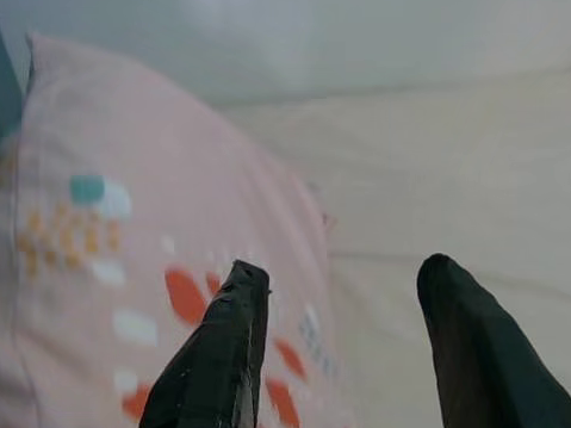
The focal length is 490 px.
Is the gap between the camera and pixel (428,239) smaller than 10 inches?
no
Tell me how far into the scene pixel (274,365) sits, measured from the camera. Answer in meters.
0.271 meters
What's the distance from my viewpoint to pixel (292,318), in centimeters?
33.3 centimeters
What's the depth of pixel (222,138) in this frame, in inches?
16.8 inches
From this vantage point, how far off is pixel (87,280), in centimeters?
22.9 centimeters
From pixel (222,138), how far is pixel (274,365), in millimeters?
223 millimeters
